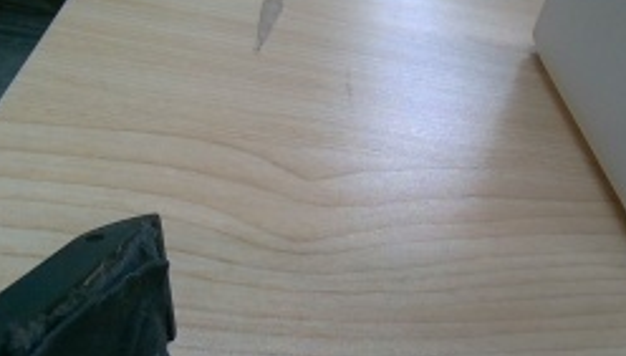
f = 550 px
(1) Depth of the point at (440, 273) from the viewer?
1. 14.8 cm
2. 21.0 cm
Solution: 1
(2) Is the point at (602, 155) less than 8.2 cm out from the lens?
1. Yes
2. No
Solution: 2
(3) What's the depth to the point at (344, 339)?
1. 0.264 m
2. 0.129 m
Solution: 2
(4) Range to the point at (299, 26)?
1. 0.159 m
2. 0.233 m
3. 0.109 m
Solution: 2
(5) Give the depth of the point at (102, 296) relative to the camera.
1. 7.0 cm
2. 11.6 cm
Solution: 1
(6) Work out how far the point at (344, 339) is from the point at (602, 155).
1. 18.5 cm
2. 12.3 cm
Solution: 2
